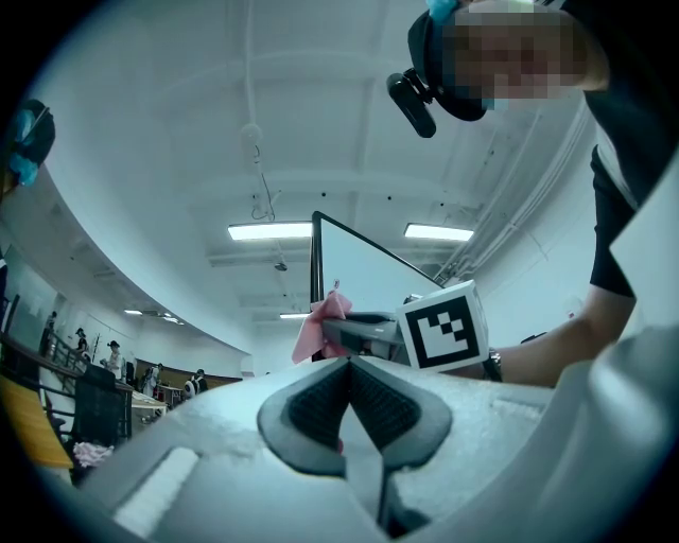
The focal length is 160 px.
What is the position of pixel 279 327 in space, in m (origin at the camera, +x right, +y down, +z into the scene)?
(-1.752, 1.477, 4.181)

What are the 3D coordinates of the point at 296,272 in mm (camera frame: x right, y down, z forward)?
(-910, -43, 3103)

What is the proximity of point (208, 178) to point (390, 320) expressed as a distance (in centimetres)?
283.1

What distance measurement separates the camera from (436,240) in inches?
120.37

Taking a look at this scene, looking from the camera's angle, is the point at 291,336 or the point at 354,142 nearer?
the point at 354,142

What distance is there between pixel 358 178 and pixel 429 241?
1999 millimetres

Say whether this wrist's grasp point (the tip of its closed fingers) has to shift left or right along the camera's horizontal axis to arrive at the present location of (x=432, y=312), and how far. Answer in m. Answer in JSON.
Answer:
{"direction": "right", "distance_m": 0.065}

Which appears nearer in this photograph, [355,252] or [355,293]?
[355,293]

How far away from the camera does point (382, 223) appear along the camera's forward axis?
2.698 m

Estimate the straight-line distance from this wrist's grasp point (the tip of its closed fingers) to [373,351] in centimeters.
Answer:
6.4

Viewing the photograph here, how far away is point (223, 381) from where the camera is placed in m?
3.197

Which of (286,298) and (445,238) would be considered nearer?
(445,238)

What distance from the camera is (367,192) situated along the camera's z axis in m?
2.226

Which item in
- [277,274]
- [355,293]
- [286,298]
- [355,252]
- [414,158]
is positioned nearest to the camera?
[355,293]

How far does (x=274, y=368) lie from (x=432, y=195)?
4.987m

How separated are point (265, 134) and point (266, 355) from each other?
4.531m

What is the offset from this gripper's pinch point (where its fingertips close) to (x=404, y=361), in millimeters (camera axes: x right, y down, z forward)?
(50, 29, 25)

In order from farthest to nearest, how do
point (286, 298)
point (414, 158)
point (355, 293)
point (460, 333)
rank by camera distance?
point (286, 298) → point (414, 158) → point (355, 293) → point (460, 333)

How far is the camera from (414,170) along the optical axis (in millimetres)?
2024

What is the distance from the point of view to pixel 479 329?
99 mm

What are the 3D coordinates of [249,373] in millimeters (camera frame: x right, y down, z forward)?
(-2349, 2531, 3357)

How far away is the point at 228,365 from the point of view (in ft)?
11.289

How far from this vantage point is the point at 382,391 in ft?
0.255

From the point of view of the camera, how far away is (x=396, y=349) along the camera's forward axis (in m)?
0.143

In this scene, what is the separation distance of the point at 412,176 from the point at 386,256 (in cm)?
229.0

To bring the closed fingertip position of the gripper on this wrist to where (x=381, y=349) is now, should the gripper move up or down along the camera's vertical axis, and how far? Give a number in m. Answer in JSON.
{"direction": "down", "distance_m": 0.024}

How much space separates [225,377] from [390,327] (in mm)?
5195
